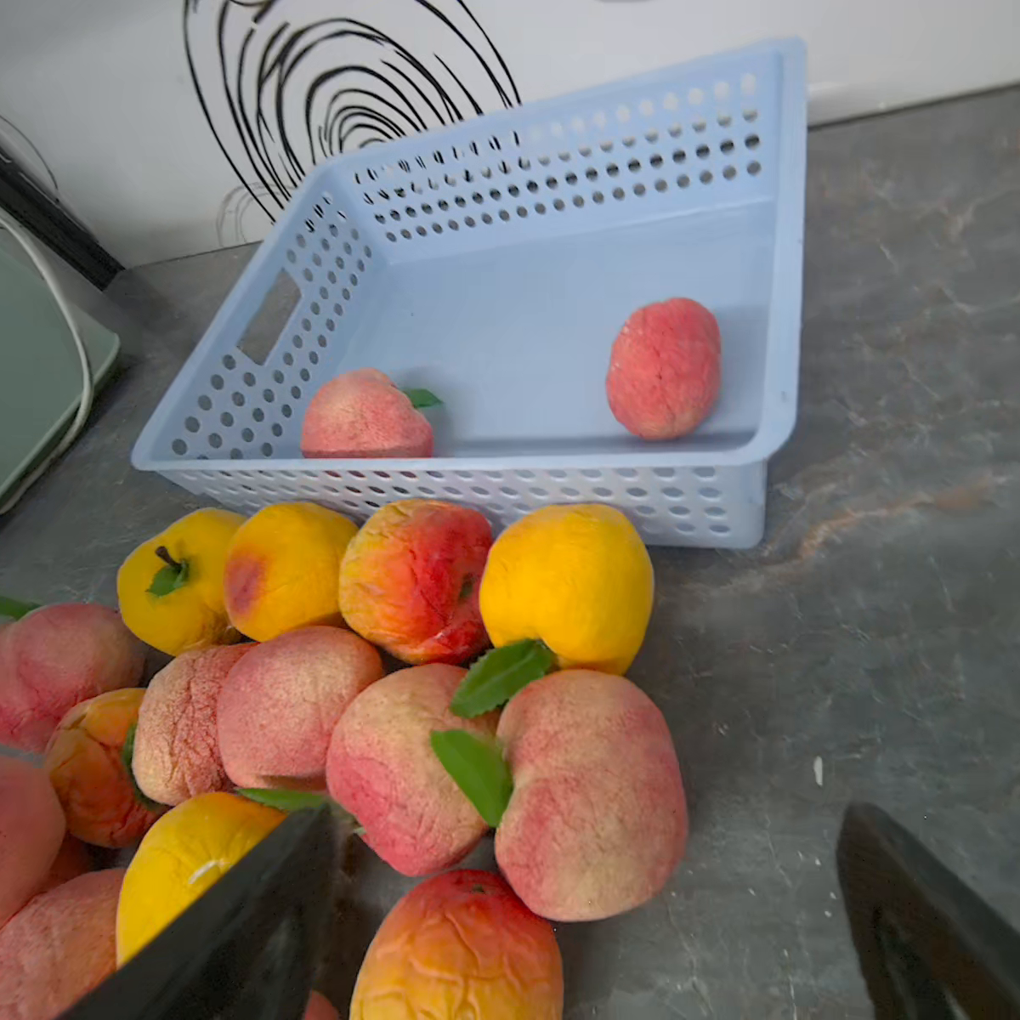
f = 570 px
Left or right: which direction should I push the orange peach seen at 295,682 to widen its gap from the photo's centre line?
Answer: Left
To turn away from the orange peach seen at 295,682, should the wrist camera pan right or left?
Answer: Right
